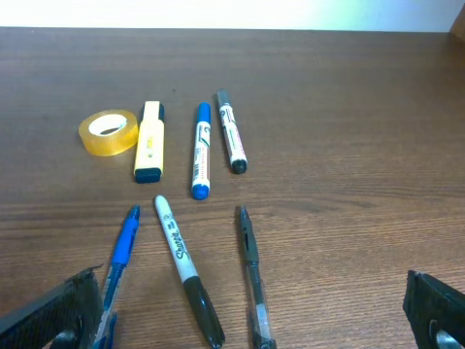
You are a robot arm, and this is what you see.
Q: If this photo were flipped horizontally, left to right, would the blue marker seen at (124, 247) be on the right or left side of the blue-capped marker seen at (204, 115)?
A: right
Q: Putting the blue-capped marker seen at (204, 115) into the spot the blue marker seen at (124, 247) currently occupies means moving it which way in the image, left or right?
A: left
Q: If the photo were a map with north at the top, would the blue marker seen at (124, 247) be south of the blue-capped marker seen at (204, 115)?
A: yes
